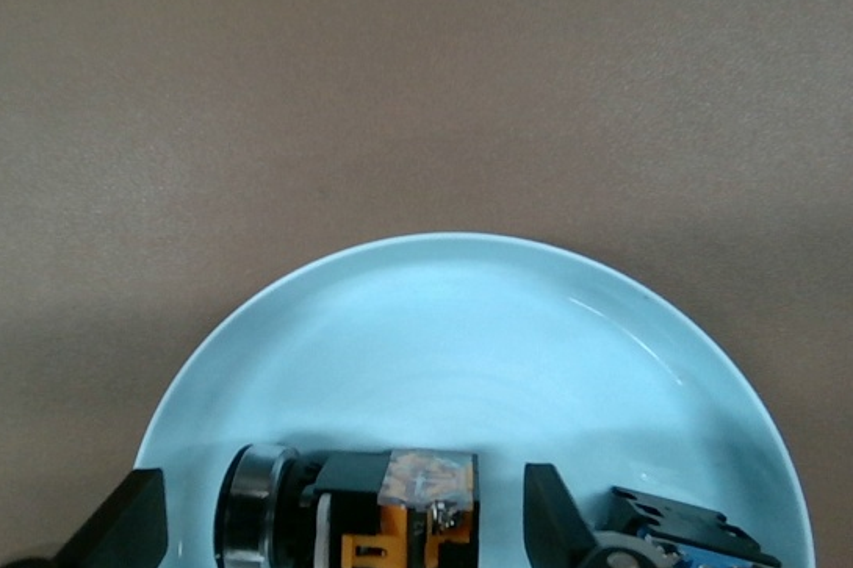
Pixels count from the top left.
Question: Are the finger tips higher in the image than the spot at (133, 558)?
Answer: yes

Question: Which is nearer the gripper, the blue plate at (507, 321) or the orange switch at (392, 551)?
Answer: the orange switch

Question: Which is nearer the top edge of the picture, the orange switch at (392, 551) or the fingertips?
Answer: the fingertips

